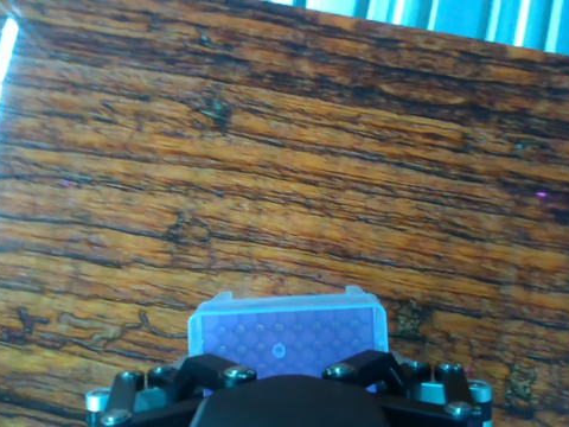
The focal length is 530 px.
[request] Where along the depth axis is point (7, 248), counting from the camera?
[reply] 334 millimetres.
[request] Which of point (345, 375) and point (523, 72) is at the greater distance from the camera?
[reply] Point (523, 72).
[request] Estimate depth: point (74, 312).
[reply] 332 millimetres.
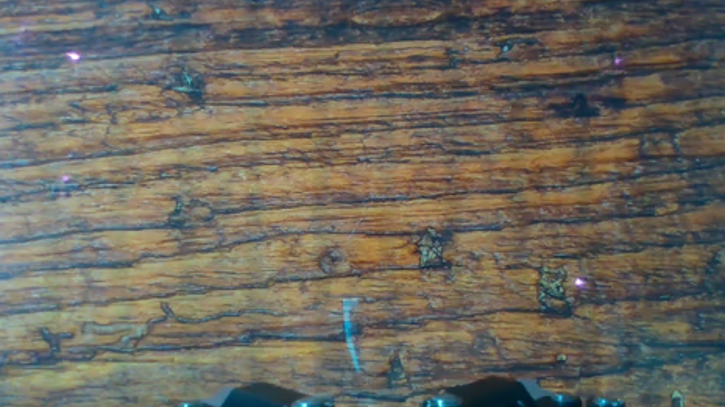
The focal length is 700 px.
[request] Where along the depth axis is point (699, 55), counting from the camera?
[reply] 420 millimetres.
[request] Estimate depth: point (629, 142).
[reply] 421 millimetres.
